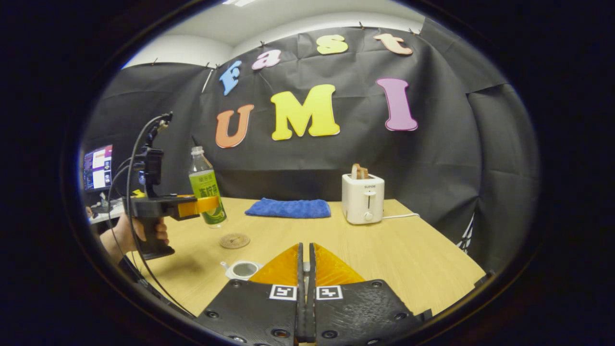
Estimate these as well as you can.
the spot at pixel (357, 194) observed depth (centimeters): 46
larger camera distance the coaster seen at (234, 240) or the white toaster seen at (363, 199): white toaster
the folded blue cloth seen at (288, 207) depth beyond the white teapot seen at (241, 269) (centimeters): 44
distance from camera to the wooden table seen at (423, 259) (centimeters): 22
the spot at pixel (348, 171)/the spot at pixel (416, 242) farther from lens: spot at pixel (348, 171)
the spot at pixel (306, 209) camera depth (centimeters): 62
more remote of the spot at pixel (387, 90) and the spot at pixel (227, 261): spot at pixel (387, 90)
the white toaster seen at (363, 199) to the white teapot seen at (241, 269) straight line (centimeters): 40
